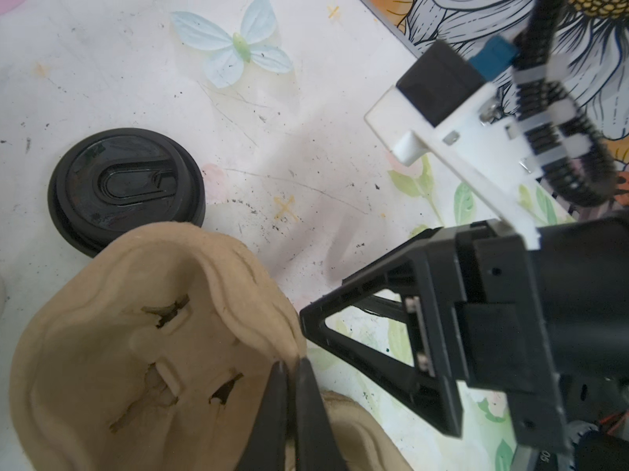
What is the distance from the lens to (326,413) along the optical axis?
7.2 centimetres

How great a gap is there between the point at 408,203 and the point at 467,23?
0.256 metres

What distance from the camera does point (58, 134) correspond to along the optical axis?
176 millimetres

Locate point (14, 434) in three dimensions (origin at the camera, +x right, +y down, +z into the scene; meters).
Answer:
(-0.172, 0.107, 0.140)

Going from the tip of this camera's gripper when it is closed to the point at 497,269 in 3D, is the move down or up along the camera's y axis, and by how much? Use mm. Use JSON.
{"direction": "up", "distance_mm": 37}

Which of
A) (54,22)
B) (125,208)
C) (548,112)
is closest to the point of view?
(548,112)

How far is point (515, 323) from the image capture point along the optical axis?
9.0 cm

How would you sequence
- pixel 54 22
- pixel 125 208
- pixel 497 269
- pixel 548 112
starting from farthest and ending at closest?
pixel 54 22, pixel 125 208, pixel 548 112, pixel 497 269

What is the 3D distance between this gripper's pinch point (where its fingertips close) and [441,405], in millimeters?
58

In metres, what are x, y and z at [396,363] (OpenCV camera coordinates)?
(0.036, 0.053, 0.124)

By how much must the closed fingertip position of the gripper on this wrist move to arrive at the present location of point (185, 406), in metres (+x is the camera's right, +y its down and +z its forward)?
(-0.060, 0.038, 0.044)

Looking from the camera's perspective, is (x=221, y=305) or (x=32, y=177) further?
(x=32, y=177)

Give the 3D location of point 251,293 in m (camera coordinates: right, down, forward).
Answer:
(-0.025, 0.021, 0.100)

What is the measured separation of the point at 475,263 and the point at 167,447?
0.531 ft

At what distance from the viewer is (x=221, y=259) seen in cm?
10.3

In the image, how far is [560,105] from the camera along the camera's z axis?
0.386 feet

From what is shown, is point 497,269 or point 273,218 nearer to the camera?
point 497,269

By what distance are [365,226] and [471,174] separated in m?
0.134

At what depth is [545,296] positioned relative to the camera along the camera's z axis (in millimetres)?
104

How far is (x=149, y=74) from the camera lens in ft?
0.683

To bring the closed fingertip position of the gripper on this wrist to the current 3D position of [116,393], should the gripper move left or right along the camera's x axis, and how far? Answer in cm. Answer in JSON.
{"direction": "left", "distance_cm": 8.9}

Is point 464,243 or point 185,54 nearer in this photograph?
point 464,243

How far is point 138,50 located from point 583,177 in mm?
303

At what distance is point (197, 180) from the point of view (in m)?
0.180

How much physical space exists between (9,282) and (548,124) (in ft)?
0.988

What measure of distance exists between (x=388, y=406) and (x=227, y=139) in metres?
0.245

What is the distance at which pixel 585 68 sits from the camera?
0.318m
